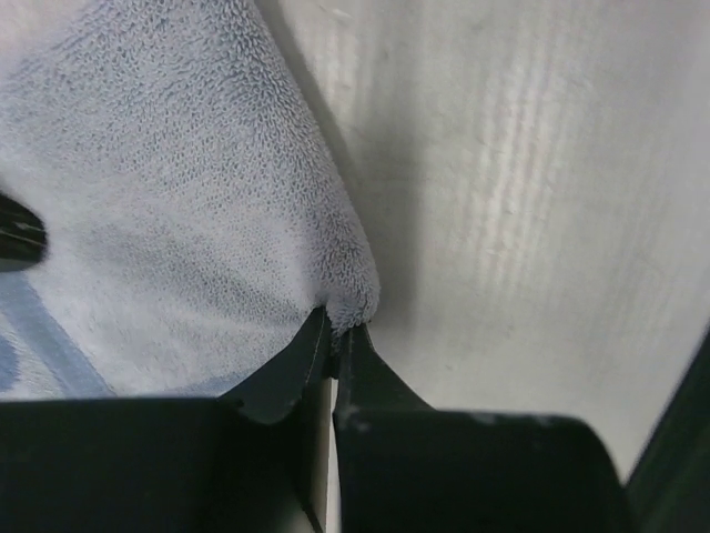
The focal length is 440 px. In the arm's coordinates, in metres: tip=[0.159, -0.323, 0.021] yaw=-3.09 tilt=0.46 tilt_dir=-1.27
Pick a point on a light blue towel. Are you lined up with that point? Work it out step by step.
Light blue towel: at (161, 143)
Going straight down, the gripper lands at: (338, 321)
Gap right in the image: about -0.049 m
Gap up in the image: about 0.060 m
Image right, in the arm's axes = (cos(yaw), sin(yaw)) = (cos(-3.09), sin(-3.09)) = (-0.999, -0.052)
Image up, in the arm's axes = (-sin(yaw), cos(yaw)) = (0.052, -0.999)
Move = gap right * image right + gap up * image up = -0.049 * (-0.999, -0.052) + 0.060 * (0.052, -0.999) = (0.052, -0.057) m
Goal = tip + move = (0.159, -0.323) + (0.052, -0.057) = (0.211, -0.380) m
Length of the move = sqrt(0.052^2 + (-0.057)^2) = 0.077 m
Lined up (within 0.02 m)? 0.077 >= 0.02, so no
